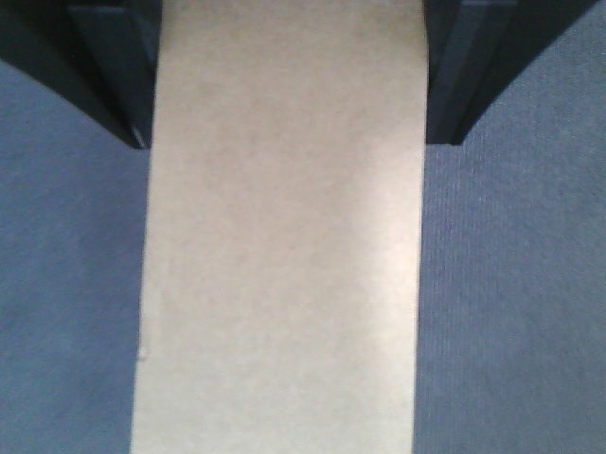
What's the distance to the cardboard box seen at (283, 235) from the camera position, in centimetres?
8 cm

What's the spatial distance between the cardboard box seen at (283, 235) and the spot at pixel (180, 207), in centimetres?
2 cm

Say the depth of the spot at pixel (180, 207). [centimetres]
8 cm

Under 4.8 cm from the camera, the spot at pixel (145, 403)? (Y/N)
N

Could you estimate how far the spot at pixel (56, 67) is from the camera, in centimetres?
7 cm

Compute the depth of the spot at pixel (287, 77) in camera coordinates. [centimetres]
8 cm

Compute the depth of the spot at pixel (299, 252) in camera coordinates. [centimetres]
8 cm

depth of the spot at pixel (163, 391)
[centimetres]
8 cm

